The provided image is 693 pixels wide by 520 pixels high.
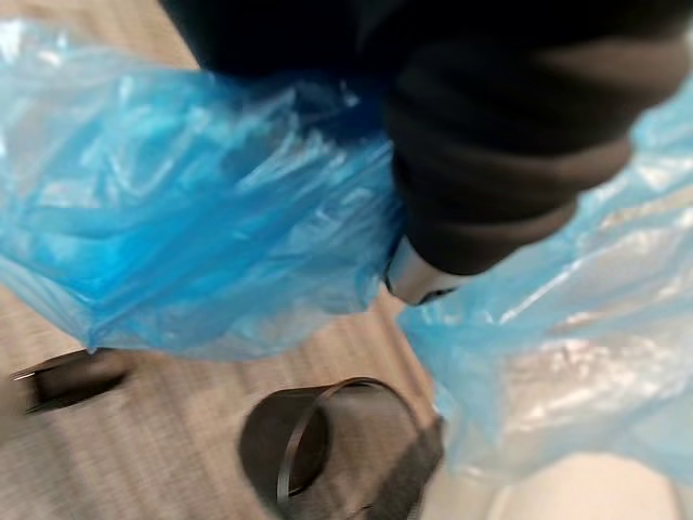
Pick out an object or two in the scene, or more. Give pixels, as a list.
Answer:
- blue bag [207, 228]

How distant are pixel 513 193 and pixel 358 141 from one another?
4.3 centimetres

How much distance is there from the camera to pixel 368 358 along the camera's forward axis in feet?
2.720

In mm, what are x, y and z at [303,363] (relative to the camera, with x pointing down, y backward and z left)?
(207, -722, 116)

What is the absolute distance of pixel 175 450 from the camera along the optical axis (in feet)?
1.721

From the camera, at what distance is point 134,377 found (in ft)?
1.686

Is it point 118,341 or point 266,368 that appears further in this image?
point 266,368

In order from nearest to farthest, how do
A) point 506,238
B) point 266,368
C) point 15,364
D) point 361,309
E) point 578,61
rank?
point 578,61, point 506,238, point 361,309, point 15,364, point 266,368

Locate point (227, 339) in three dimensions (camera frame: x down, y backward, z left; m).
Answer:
(0.030, -0.141, 0.055)

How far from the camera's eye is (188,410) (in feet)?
1.805

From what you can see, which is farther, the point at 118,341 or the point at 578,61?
the point at 118,341

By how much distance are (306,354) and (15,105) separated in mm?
658

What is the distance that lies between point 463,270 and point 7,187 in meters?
0.170

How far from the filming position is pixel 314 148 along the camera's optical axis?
81 mm

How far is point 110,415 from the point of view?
484mm

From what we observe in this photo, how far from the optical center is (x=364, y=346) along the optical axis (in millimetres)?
833

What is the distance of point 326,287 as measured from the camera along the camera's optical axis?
104 millimetres

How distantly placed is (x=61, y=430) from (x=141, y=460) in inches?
4.56
